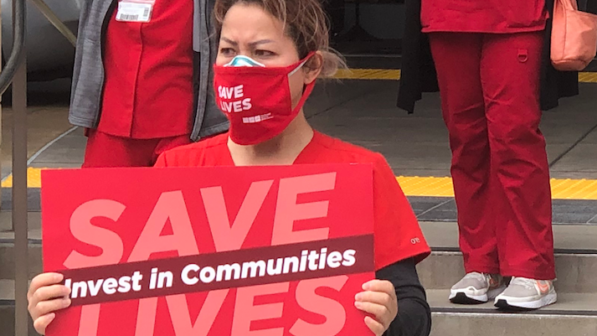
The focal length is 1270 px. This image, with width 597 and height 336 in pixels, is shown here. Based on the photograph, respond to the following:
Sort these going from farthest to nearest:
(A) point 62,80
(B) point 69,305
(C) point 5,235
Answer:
(A) point 62,80 > (C) point 5,235 > (B) point 69,305

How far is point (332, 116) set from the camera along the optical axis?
8.30 m

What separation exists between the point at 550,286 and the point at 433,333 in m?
0.43

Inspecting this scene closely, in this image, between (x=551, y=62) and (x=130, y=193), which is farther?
(x=551, y=62)

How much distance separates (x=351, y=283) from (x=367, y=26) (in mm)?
12594

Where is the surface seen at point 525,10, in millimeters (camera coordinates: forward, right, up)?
(4008, 714, 495)

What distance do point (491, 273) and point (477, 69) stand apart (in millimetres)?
720

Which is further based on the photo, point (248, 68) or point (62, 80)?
point (62, 80)

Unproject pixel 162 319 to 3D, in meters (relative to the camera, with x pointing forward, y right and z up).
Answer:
(2.02, -0.22, -0.24)

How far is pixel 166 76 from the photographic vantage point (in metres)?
3.87

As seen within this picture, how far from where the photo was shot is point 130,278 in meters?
2.02

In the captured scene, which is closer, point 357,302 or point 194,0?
point 357,302

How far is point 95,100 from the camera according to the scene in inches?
154

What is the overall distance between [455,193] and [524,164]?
1.05 feet

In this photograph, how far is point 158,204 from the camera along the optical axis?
2017mm

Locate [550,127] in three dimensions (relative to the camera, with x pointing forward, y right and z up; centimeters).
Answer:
(779, 154, 25)

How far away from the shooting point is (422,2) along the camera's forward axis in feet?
13.8

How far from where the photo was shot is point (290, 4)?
7.05ft

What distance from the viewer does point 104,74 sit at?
3.91 m

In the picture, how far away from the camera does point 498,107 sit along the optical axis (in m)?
4.09

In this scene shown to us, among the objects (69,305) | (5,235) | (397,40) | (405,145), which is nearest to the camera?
(69,305)

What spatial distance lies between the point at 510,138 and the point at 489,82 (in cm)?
19

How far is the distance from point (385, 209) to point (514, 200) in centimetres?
205
